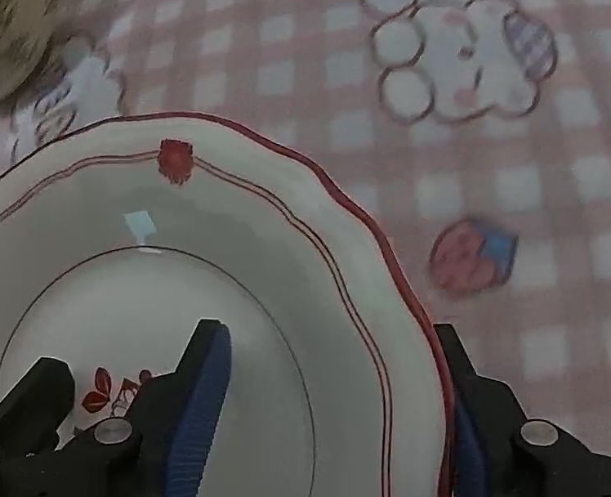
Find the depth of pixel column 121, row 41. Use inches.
~7.5 inches
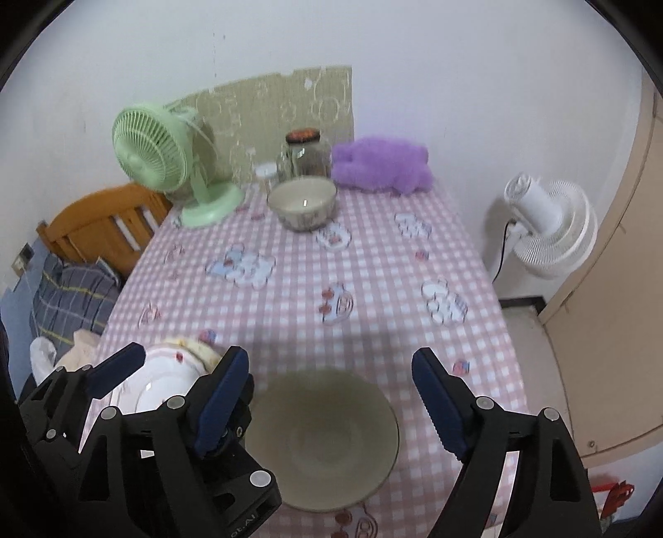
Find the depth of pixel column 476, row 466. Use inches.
~1.8 inches
